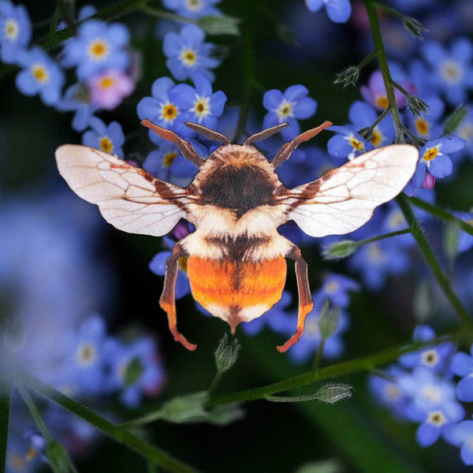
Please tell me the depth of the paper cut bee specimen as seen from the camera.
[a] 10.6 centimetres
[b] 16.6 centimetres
b
